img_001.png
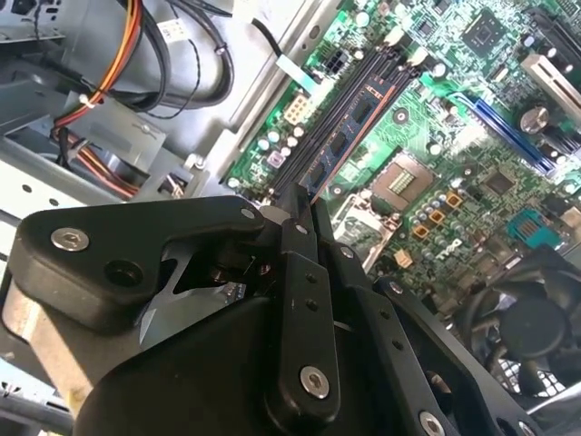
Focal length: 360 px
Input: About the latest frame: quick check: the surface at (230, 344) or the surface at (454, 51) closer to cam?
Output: the surface at (230, 344)
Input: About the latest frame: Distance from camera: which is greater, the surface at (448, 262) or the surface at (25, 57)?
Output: the surface at (448, 262)
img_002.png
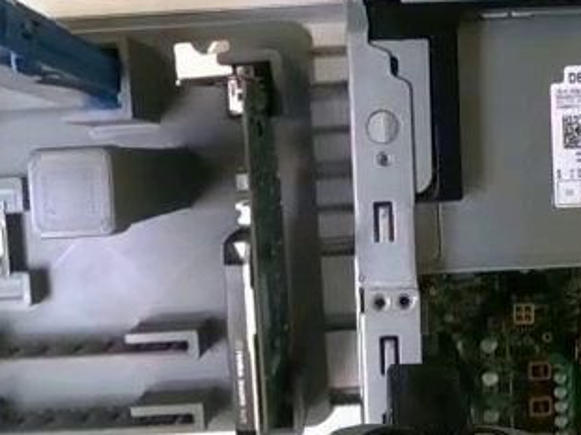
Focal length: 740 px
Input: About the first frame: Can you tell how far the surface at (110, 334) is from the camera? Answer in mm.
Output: approximately 67 mm
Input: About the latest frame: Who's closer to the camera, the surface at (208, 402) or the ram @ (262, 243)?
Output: the ram @ (262, 243)
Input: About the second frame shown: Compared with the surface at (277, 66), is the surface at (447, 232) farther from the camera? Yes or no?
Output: no
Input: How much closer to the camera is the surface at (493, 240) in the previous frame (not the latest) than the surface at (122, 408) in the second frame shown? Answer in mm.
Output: 70 mm
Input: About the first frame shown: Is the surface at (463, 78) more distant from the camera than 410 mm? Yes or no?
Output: no
